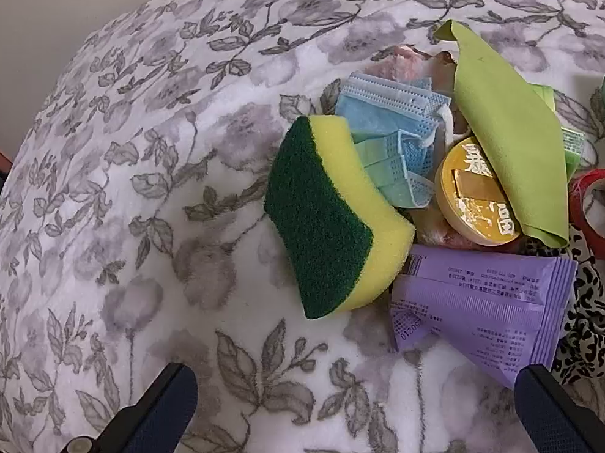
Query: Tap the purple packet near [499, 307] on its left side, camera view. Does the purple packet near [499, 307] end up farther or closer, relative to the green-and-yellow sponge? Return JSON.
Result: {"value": "farther"}
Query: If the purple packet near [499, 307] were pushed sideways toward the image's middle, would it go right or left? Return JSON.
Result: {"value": "left"}
